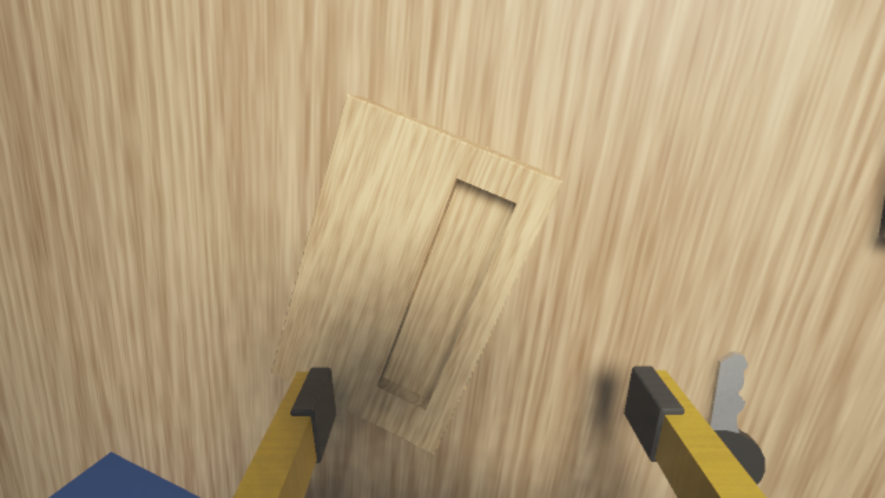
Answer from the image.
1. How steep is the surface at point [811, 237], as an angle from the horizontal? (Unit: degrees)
around 0°
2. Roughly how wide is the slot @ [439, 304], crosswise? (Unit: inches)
around 0.7 in
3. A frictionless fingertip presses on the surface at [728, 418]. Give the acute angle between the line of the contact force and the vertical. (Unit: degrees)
around 0°
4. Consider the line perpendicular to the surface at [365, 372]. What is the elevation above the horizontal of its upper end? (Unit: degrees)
around 90°
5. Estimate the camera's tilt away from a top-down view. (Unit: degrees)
around 20°
